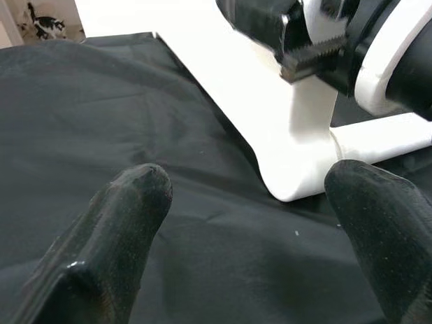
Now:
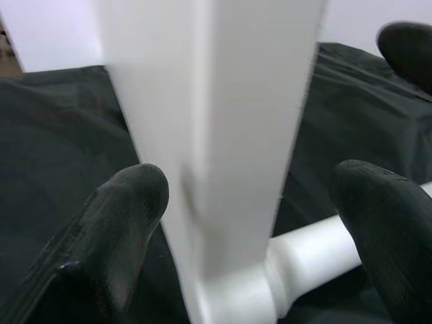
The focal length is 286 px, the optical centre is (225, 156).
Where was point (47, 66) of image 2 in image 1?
[106, 31]
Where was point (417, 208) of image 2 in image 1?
on the gripper
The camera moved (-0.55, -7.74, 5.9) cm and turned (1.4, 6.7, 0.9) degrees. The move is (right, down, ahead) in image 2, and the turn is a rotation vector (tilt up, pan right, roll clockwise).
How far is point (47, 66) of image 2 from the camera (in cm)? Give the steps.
Same point in image 1: (106, 31)
Lens distortion: small
Corrected for the turn = (106, 31) rotated by (-1.4, -6.7, -0.9) degrees = (64, 34)
Shift in y = 34 - 66 = -32 px
Pixels from centre = 34 - 156 = -122 px
Depth = (focal length · move down - pixels from centre · move ahead) / shift = (286 · (-7.74) - (-122) · 5.9) / (-32) = (-2213.64 - (-719.8)) / (-32) = -1493.84 / (-32) = 46.7 cm
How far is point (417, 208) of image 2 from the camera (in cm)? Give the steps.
Same point in image 1: it moves with the camera, so can't triangulate
Estimated depth ≈ 6.6 cm
